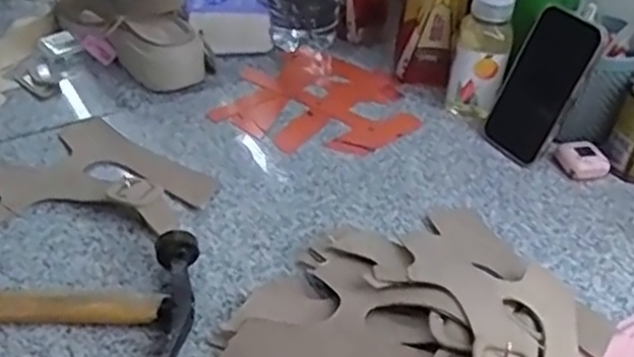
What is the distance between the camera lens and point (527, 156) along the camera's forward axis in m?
0.692

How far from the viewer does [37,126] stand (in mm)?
706

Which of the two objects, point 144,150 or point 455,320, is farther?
point 144,150

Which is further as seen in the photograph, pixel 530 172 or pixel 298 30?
pixel 298 30

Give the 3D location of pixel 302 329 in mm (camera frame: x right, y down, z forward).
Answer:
(-11, 107, 503)

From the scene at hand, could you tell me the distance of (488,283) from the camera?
527mm

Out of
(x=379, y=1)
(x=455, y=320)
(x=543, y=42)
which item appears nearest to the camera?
(x=455, y=320)

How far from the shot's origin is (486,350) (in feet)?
1.479

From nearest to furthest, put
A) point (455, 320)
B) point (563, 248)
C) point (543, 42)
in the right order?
point (455, 320), point (563, 248), point (543, 42)

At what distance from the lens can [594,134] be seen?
0.708 m

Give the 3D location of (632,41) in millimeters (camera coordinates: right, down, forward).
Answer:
(308, -134, 690)

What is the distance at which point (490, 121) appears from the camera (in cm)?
72.6

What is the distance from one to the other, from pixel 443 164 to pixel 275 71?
0.815 ft

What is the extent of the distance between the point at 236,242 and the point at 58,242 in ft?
0.478

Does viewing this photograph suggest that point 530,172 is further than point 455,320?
Yes

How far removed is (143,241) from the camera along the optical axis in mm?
584

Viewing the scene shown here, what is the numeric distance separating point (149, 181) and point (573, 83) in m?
0.396

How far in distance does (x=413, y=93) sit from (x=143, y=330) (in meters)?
0.414

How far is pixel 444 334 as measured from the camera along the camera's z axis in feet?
1.557

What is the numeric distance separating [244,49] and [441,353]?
1.601 feet

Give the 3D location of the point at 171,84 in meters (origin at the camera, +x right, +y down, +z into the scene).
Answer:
(-0.160, -0.102, 0.768)

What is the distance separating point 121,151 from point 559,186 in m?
0.420

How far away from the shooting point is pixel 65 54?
0.803 meters
